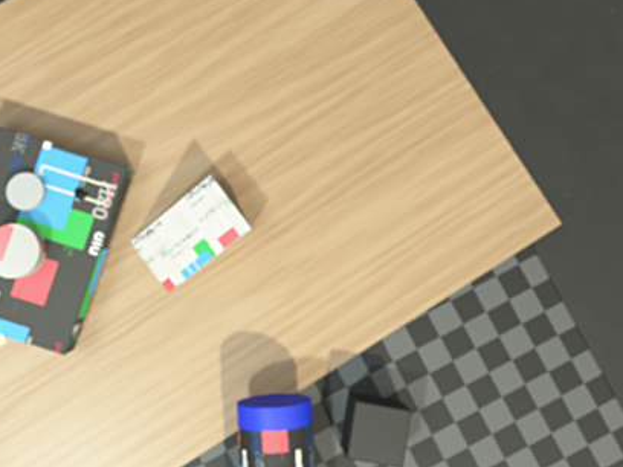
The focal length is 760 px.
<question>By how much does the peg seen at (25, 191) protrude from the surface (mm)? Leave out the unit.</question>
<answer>6</answer>
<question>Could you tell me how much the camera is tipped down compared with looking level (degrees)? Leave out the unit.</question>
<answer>85</answer>
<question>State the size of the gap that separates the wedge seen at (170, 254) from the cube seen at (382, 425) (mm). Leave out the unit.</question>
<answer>139</answer>
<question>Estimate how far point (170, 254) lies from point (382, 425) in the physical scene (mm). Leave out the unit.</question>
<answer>193</answer>
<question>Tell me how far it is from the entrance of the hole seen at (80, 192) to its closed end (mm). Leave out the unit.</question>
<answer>11</answer>
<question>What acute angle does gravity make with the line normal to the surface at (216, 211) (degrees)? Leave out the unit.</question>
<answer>24</answer>
